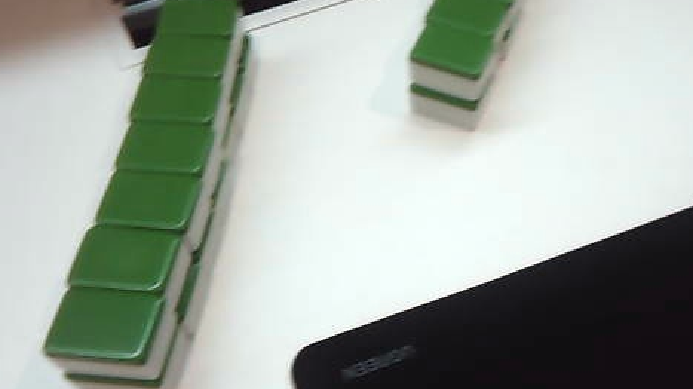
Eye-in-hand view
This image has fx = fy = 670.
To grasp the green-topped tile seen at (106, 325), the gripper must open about 4.4cm.
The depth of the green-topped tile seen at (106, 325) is 28.8cm.
